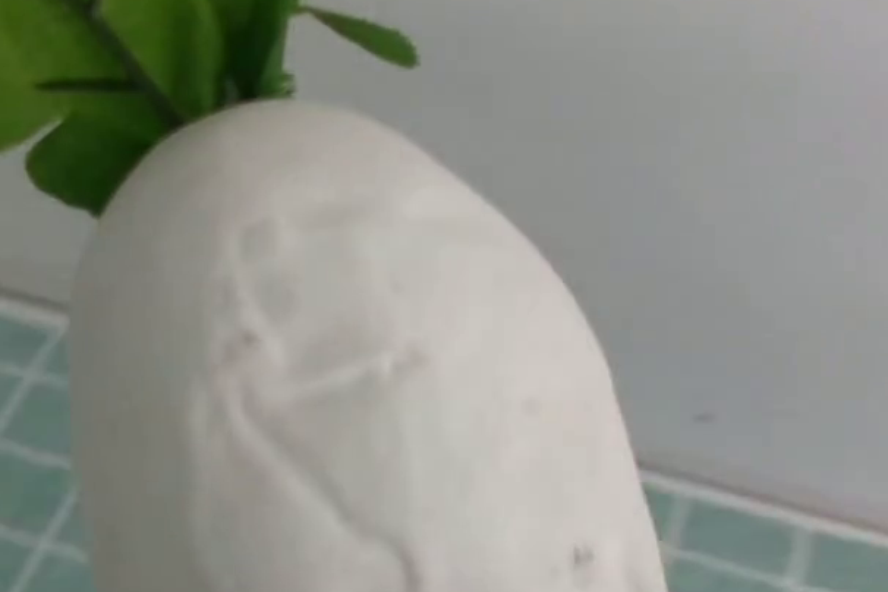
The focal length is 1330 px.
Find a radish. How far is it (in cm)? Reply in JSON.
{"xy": [348, 431], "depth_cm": 9.6}
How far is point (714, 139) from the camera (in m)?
0.390
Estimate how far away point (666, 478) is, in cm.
53.9
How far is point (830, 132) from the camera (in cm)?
37.5
